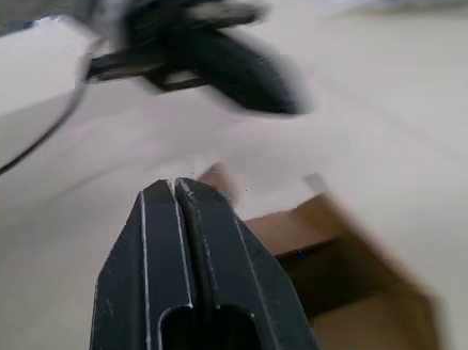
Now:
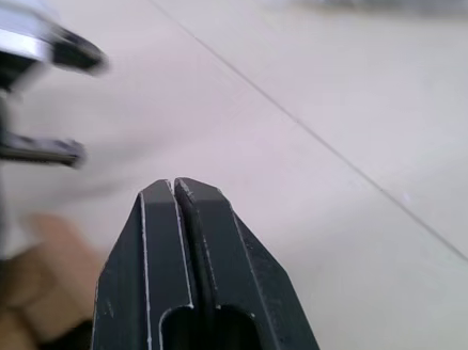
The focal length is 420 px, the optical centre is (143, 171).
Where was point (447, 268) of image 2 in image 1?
out of view
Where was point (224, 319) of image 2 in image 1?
on the gripper
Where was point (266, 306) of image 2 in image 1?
on the gripper
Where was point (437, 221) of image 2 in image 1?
out of view
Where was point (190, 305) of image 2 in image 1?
on the gripper
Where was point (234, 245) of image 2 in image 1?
on the gripper
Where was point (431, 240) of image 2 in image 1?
out of view
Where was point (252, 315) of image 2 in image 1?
on the gripper
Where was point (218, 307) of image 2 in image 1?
on the gripper
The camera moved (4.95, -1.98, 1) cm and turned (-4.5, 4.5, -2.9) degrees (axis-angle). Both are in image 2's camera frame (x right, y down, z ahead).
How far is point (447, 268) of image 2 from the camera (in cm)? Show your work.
In image 1: out of view, so can't triangulate
Depth ≈ 22.8 cm
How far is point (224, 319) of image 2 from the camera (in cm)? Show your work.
In image 1: it moves with the camera, so can't triangulate
Depth ≈ 6.1 cm
